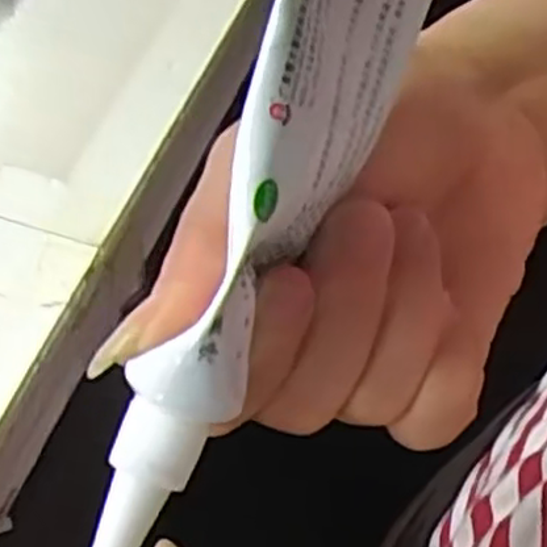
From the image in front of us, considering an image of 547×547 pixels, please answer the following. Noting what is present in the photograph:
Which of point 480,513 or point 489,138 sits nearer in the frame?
point 489,138

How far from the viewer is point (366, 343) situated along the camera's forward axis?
0.570 feet

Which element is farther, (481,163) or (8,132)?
(8,132)

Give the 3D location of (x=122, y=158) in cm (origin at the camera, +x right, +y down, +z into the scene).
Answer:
(-5.0, -3.8, 29.1)

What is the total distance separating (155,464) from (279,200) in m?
0.051

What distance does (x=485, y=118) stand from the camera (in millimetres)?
197

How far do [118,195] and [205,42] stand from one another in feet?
0.234

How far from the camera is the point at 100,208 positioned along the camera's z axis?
0.278 m

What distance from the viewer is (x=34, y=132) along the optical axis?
29.8cm

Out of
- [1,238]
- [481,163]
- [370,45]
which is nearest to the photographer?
[370,45]

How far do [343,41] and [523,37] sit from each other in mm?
67

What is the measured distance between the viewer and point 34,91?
309 mm

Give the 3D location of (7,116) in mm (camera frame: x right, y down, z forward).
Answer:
(-91, -54, 300)

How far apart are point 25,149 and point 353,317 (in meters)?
0.165

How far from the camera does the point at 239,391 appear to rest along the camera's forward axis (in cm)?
15.7

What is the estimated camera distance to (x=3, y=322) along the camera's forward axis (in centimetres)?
26.0

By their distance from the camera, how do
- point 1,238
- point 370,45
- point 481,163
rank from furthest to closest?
point 1,238, point 481,163, point 370,45

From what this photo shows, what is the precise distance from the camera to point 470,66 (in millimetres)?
200

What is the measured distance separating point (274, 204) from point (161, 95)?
169mm

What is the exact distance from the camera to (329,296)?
0.554 ft

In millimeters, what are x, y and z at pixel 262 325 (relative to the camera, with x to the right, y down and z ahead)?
(-2, 10, 166)

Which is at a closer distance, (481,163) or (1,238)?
(481,163)

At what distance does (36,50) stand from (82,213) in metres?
0.080
